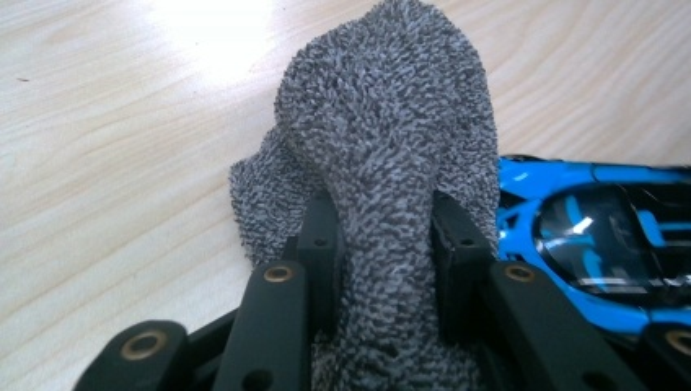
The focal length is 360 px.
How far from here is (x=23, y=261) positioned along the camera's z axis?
0.398ft

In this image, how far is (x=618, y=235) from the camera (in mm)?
115

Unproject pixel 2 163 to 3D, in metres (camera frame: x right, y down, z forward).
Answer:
(-0.134, -0.013, 0.137)

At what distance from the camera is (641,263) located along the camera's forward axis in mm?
111

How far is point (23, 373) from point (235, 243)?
7.2 centimetres

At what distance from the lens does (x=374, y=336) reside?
70 millimetres

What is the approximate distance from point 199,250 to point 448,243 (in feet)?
0.310

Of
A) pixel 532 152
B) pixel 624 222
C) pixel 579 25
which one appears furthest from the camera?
pixel 579 25

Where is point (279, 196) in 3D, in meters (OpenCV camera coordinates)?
(-0.021, 0.000, 0.111)

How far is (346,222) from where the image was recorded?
0.268 feet

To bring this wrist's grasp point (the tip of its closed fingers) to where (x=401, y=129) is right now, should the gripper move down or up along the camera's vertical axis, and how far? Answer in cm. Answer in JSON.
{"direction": "up", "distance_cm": 2.3}

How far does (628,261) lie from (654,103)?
131mm

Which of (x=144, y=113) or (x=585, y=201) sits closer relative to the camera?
(x=585, y=201)

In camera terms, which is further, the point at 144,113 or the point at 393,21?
the point at 144,113

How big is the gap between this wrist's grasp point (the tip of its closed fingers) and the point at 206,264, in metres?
0.064

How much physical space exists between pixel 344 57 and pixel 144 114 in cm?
10.7

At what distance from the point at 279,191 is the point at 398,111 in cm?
4.6

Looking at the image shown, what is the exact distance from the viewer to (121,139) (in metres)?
0.147

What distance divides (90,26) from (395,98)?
175 millimetres

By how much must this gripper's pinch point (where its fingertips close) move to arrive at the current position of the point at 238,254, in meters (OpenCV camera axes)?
(-0.049, 0.014, 0.016)

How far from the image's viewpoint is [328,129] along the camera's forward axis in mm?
89

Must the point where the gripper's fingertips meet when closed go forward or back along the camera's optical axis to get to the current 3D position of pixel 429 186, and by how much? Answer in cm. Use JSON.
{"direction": "back", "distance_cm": 3.1}

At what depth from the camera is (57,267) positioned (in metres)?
0.122

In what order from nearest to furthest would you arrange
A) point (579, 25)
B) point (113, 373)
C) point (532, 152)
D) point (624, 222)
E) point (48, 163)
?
point (113, 373), point (624, 222), point (48, 163), point (532, 152), point (579, 25)

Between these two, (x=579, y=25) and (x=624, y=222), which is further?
(x=579, y=25)

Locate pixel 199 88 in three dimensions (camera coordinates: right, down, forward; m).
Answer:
(-0.068, -0.050, 0.164)

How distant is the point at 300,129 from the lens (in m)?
0.094
